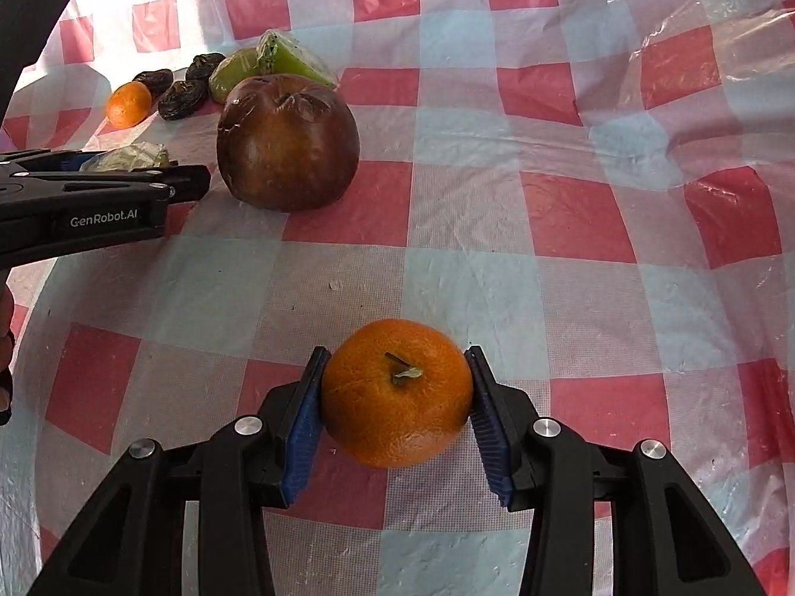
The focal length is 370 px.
1. If you stood in front of the camera looking at it, would the red-and-white checked cloth at pixel (614,177) be on your left?
(A) no (B) yes
B
2. Treating the picture as a map oriented with north at the top, which is further south: the orange at pixel (396,387) or the wrinkled brown apple?
(A) the orange (B) the wrinkled brown apple
A
3. With a dark bar growing down from the image's top, would the wrinkled brown apple stay uncovered longer than the orange at pixel (396,387)?
(A) no (B) yes
A
